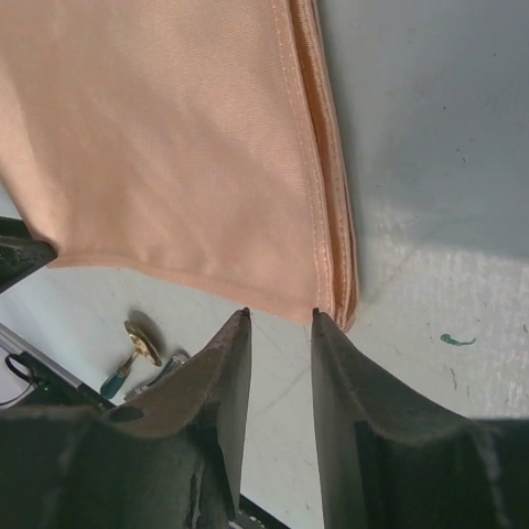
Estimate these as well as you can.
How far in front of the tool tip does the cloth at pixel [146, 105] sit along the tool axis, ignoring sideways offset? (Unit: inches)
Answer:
About 3.6 in
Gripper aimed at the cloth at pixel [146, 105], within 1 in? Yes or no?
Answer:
No
